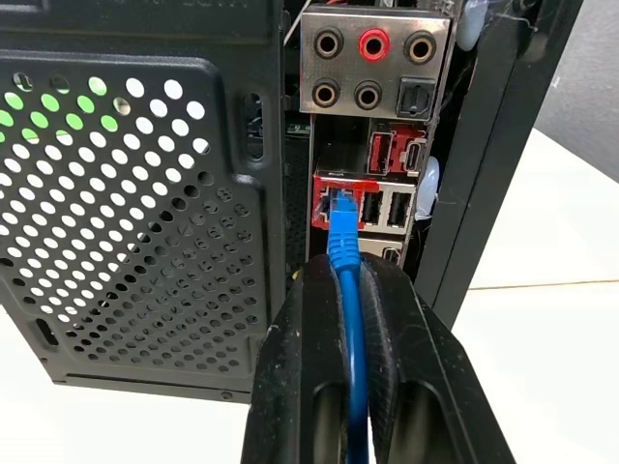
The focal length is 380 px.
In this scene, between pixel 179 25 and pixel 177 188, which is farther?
pixel 177 188

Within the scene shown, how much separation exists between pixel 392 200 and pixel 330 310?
0.07m

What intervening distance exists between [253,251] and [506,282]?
0.21 metres

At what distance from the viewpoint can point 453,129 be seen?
110mm

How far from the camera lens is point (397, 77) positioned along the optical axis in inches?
3.97

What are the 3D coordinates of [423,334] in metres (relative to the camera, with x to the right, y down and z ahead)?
(0.020, 0.017, 0.065)

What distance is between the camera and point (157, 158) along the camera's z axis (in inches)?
4.53

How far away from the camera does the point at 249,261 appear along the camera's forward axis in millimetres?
141

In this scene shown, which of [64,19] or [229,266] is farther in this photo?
[229,266]

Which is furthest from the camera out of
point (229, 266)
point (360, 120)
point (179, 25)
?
point (229, 266)

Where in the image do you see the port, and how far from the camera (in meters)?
(322, 206), 0.125 meters

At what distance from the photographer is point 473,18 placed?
92mm

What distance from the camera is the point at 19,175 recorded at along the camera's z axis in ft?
0.40

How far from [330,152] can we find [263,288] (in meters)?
0.06

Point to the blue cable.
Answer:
(346, 259)

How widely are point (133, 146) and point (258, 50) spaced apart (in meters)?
0.05

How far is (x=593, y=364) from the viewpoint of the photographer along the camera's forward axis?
22.0 centimetres

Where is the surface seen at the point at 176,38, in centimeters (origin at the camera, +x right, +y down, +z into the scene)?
(-3.2, -4.9, 9.5)

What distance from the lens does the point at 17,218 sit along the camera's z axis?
0.434ft
